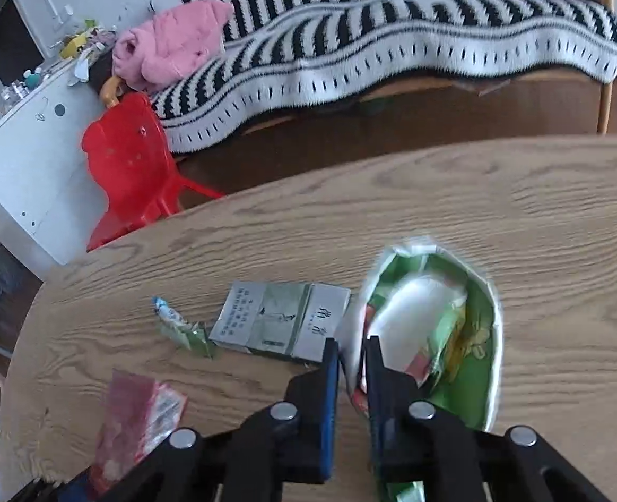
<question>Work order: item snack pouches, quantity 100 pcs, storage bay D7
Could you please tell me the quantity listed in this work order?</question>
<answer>The quantity listed is 100 pcs.</answer>
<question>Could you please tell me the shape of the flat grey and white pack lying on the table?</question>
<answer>It is rectangular.</answer>
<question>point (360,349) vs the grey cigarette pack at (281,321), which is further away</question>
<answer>the grey cigarette pack at (281,321)</answer>
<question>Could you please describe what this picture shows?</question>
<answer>A black two-fingered gripper is at a wooden table holding an open green packet, with a flat box and small wrappers nearby, and a red chair and a black-and-white patterned cover in the background.</answer>
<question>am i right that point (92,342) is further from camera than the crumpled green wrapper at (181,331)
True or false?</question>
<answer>true</answer>
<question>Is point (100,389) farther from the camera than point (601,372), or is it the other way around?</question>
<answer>point (100,389)</answer>
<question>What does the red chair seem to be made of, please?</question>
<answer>Most likely plastic.</answer>
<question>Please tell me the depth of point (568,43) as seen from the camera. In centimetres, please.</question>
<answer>49.5 cm</answer>
